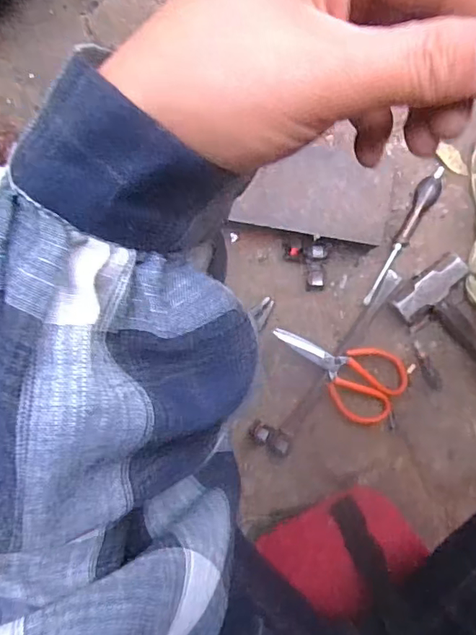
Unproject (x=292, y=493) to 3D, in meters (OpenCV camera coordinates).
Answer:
(0.082, 0.264, 0.761)

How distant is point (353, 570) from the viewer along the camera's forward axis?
0.510 metres

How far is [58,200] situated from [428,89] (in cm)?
10.8

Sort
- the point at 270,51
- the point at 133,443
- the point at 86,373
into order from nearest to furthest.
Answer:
the point at 270,51
the point at 86,373
the point at 133,443

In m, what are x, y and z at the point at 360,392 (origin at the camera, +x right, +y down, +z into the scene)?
(0.175, 0.106, 0.724)

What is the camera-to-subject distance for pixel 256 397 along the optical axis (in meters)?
0.756

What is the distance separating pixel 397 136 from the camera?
716 millimetres

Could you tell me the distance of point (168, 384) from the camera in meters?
0.186

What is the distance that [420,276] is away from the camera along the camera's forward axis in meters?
0.693

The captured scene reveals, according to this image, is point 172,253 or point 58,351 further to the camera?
point 172,253

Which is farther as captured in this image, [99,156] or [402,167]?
[402,167]

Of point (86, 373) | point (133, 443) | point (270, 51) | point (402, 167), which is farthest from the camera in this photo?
point (402, 167)

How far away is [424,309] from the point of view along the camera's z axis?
688mm

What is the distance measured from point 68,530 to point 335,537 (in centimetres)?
48.1

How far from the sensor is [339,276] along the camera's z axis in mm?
728

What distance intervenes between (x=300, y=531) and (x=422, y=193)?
474 mm

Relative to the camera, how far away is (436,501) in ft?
2.370

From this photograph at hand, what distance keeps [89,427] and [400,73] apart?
0.133 metres

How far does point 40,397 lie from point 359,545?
1.580 ft

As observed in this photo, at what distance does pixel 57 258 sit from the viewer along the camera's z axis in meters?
0.146

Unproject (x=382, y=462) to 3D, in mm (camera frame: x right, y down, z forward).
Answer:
(209, 210, 735)

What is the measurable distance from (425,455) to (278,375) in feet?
0.782

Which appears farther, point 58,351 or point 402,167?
point 402,167
